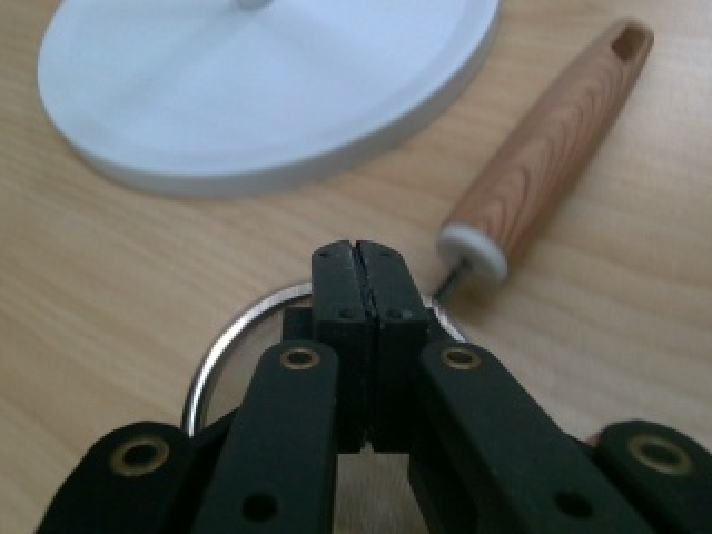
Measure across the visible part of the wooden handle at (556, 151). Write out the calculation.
Real span: about 2.3 cm
Opposite edges: (519, 125), (582, 170)
Span in the image = sqrt((582 - 519)^2 + (170 - 125)^2) = 77 px
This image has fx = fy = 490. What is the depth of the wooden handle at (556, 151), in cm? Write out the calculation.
Distance = focal length * real span / span in the image = 490 * 2.3 / 77 = 14.6 cm
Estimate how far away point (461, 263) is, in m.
0.137
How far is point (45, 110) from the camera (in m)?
0.219
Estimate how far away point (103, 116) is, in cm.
19.5
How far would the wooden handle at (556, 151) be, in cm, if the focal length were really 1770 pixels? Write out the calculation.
Distance = focal length * real span / span in the image = 1770 * 2.3 / 77 = 52.9 cm
